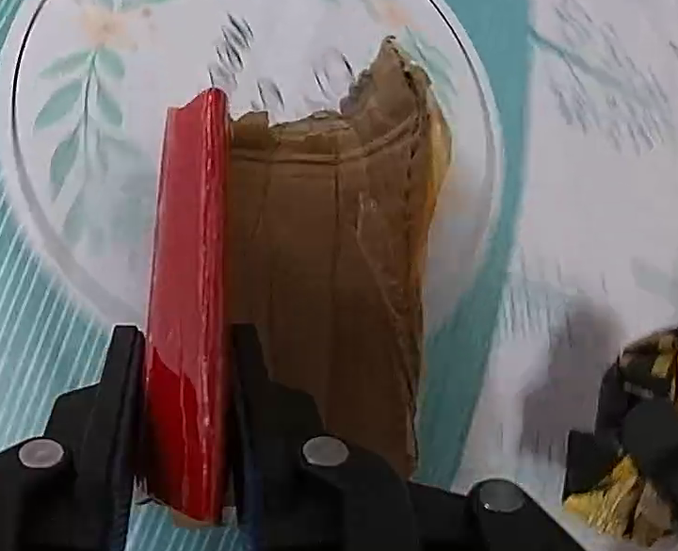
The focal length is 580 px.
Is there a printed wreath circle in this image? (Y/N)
Y

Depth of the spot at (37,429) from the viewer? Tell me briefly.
The spot at (37,429) lies at roughly 15.8 cm from the camera.

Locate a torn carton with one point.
(268,273)

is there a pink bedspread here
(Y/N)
N

